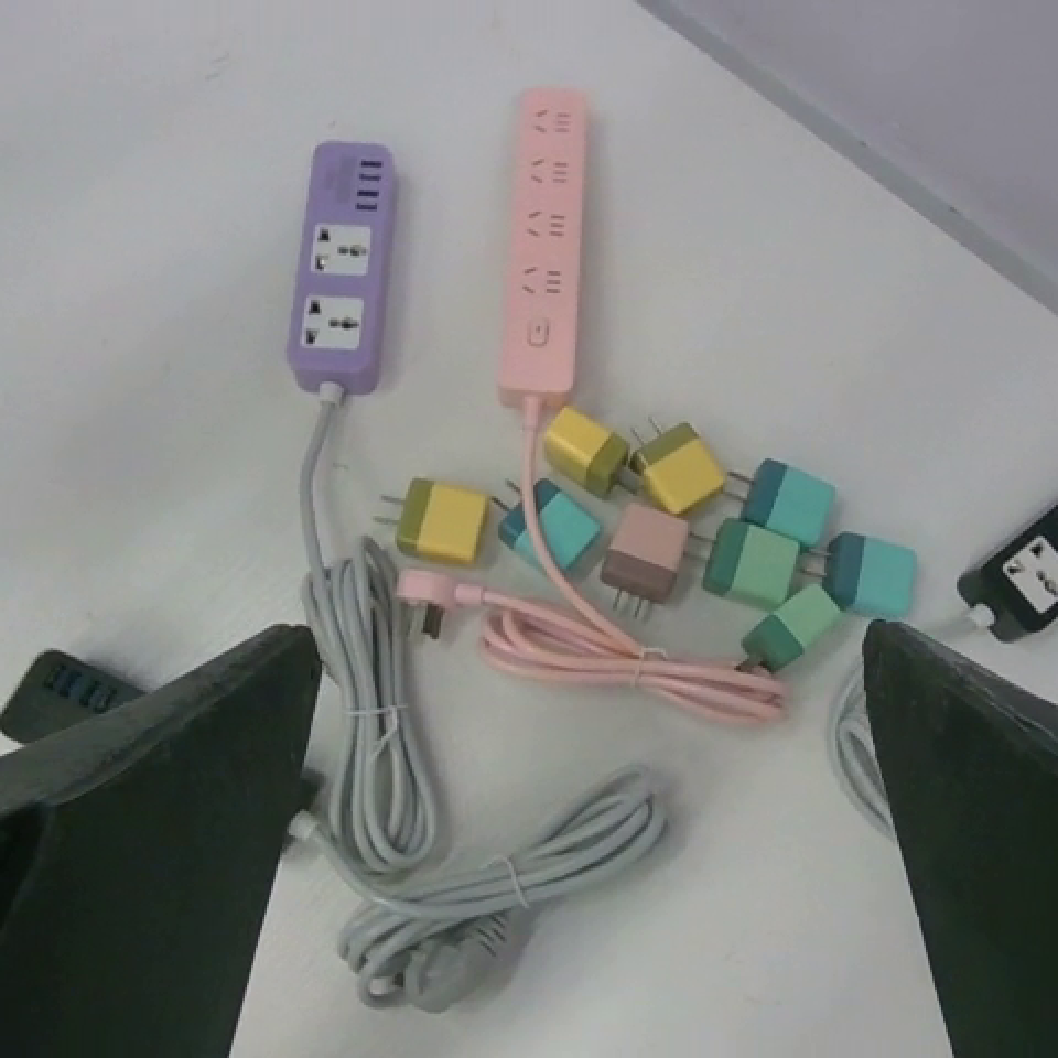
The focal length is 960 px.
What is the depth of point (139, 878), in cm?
9.3
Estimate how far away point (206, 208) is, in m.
0.607
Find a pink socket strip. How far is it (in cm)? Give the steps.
Position in the image: (547, 243)
Edges: (510, 245), (583, 250)
Size in pixels = sqrt((583 - 510)**2 + (250 - 245)**2) = 73 px
Physical size ~ 4.4 cm
Depth = focal length * physical size / size in pixels = 960 * 4.4 / 73 = 57.9 cm
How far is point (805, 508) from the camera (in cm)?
54.8
